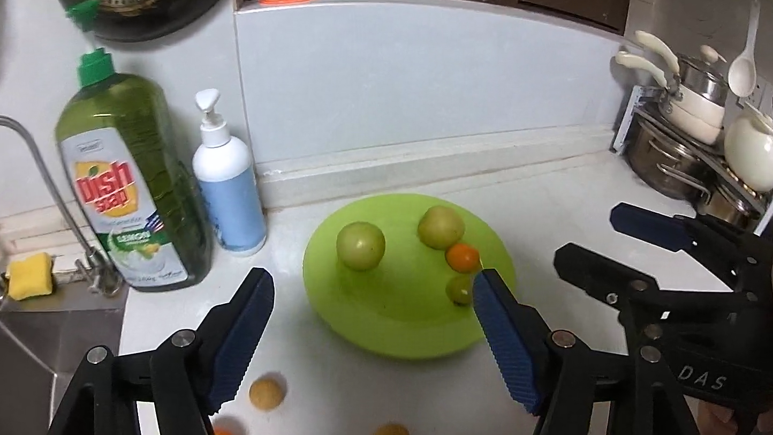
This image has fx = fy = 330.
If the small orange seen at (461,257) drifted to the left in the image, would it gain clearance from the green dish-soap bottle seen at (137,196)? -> no
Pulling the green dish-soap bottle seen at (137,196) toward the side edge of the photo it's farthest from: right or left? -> right
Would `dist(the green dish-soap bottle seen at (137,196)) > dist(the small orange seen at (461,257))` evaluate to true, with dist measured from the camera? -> no
